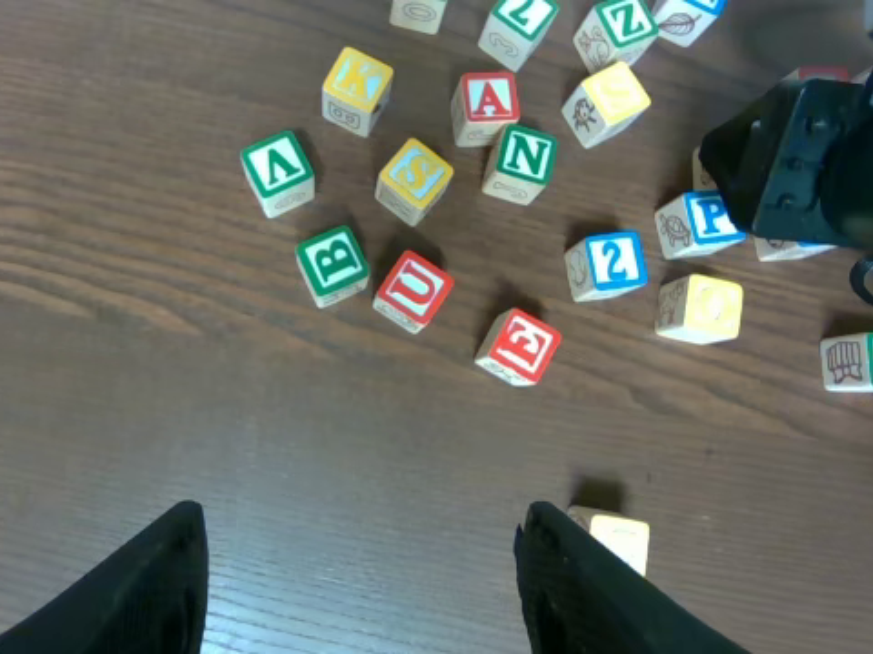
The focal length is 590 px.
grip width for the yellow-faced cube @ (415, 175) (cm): 3.2
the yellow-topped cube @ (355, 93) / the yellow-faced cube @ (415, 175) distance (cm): 5.5
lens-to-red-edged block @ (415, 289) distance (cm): 30.1
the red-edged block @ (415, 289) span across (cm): 3.0
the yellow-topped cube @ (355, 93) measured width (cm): 3.4
